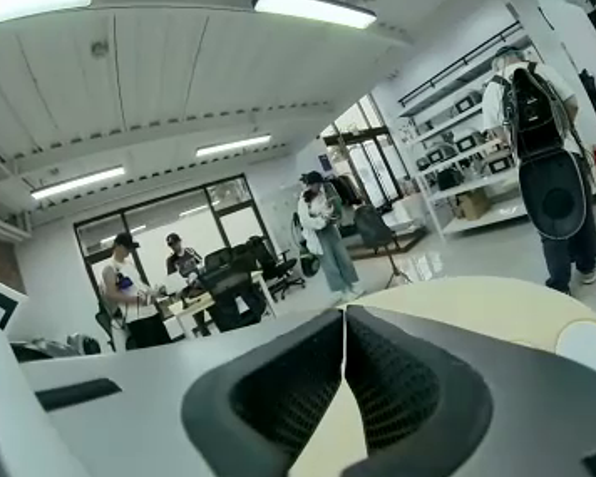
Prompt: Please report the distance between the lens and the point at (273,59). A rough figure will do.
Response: 2.52 metres

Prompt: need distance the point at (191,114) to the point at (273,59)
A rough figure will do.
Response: 1.35 metres

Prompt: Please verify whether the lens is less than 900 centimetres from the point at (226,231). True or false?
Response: true

